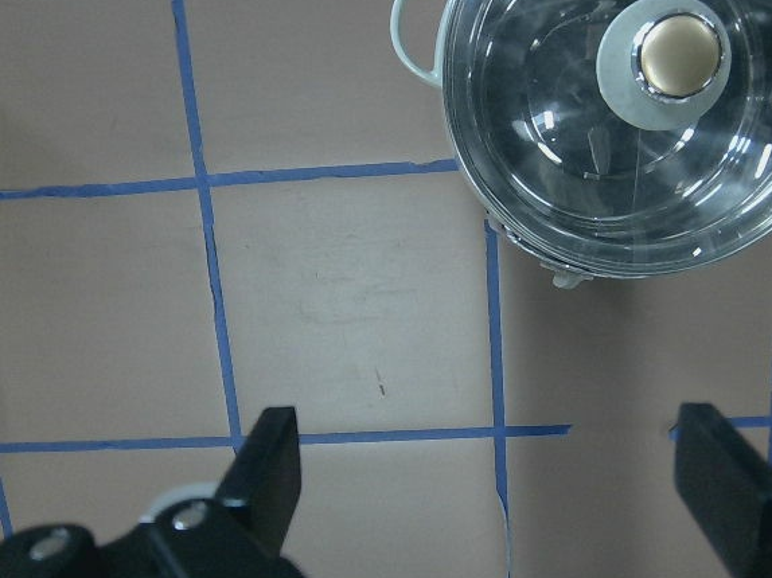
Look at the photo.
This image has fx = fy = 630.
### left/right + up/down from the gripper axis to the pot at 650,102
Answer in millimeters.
right by 90 millimeters, up by 87 millimeters

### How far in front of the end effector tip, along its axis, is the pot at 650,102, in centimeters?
18.3 centimeters

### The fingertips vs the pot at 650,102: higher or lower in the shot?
lower

